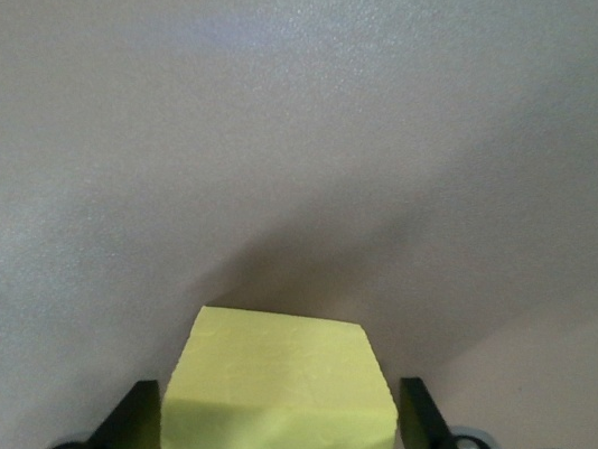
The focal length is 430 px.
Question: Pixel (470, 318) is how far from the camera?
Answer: 17.2 centimeters.

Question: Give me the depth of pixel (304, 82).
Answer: 15.2 centimeters.

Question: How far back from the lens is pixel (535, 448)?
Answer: 18.6 centimeters.

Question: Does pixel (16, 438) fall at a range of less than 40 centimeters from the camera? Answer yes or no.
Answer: Yes.

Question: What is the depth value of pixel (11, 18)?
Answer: 14.5 centimeters.

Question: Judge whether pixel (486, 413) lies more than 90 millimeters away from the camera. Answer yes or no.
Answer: Yes.

